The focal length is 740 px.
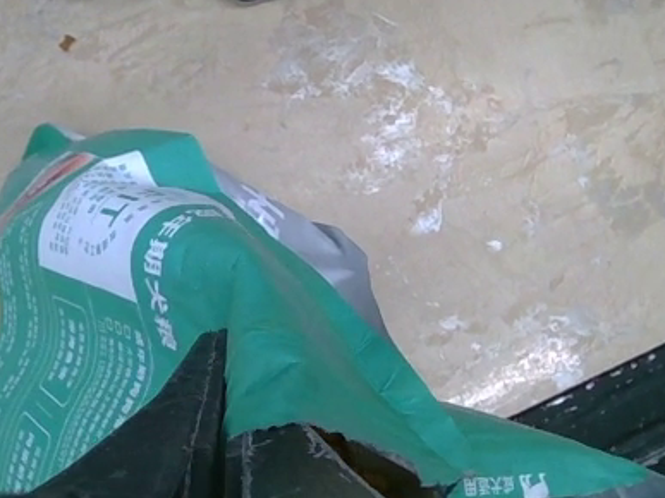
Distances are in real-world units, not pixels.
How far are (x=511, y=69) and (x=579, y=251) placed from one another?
133mm

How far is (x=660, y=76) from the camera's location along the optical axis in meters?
0.530

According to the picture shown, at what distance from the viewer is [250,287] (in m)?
0.138

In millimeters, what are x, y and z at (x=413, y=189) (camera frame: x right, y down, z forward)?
(53, -40, 500)

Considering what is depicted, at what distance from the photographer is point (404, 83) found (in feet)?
1.648

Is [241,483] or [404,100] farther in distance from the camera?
[404,100]

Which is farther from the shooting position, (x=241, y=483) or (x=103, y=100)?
(x=103, y=100)

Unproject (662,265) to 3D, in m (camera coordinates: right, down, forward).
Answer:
(0.225, 0.011, 0.524)

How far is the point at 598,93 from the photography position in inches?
20.57

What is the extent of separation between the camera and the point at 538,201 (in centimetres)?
51.3

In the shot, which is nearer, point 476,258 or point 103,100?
point 103,100

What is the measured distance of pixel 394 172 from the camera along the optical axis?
1.637ft

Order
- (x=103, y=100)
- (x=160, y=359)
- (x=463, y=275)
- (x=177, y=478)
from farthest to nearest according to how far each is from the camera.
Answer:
(x=463, y=275) > (x=103, y=100) > (x=160, y=359) > (x=177, y=478)

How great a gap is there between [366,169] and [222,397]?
0.396 meters

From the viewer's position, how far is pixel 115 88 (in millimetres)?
474

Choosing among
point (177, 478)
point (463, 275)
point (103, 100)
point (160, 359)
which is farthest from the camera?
point (463, 275)

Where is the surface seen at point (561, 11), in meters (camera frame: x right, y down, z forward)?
(0.157, -0.165, 0.521)

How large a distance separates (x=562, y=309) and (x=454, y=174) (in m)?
0.117

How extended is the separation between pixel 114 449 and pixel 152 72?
0.425 m

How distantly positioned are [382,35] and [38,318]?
0.383 metres

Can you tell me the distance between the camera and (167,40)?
0.480 metres

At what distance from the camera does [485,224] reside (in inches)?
19.96

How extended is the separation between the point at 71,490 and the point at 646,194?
0.515 m
